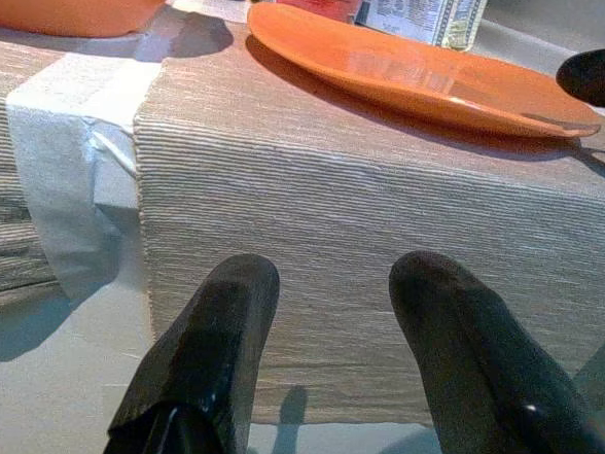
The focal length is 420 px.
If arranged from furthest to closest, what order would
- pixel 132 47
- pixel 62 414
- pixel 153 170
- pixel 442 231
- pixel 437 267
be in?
1. pixel 62 414
2. pixel 132 47
3. pixel 442 231
4. pixel 153 170
5. pixel 437 267

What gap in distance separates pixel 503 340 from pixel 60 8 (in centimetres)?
21.7

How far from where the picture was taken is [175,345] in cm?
6.5

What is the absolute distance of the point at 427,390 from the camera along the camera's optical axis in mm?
87

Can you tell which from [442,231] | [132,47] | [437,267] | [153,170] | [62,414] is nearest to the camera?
[437,267]

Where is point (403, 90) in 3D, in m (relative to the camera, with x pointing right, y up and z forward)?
(0.042, 0.057, 0.174)

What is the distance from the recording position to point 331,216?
165 mm

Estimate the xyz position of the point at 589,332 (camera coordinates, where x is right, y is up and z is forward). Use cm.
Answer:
(16.3, -6.0, 23.6)

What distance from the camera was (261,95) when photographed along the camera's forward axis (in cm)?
18.9

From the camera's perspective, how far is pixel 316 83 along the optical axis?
22.0cm

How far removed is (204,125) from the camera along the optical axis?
147 millimetres

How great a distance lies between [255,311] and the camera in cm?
7.9

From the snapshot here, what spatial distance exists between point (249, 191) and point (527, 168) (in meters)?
0.123

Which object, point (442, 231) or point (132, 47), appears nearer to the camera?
point (442, 231)

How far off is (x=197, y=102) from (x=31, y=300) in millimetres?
114

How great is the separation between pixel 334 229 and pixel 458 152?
0.211ft

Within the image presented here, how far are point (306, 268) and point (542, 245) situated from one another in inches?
4.25

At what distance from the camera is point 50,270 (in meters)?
0.171

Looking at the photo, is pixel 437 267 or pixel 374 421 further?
pixel 374 421

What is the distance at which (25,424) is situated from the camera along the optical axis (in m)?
0.269

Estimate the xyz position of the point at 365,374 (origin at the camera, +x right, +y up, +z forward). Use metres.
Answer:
(0.037, -0.086, 0.243)

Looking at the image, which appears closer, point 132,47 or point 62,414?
point 132,47

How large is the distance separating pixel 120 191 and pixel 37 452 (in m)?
0.255
